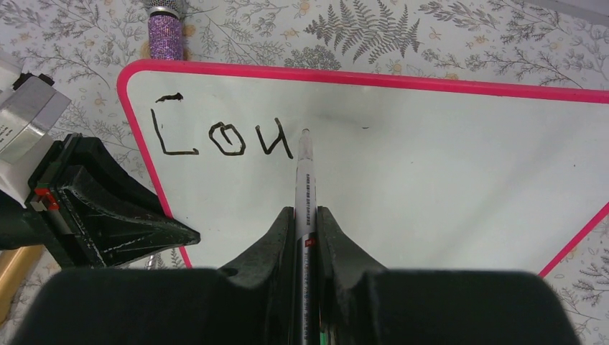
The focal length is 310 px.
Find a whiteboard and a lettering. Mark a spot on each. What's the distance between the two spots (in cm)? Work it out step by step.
Whiteboard: pixel (462, 175), depth ~ 21.9 cm
Lettering: pixel (218, 125), depth ~ 21.3 cm
Difference in the image plane ~ 17.4 cm
Depth difference = 21.9 - 21.3 = 0.6 cm
Total distance = sqrt(difference in the image plane**2 + depth difference**2) = sqrt(17.4**2 + 0.6**2) = 17.4 cm
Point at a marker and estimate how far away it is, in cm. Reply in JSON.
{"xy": [305, 326], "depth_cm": 9.0}
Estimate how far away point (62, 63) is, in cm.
43.3
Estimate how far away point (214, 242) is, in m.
0.300
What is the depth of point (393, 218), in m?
0.254
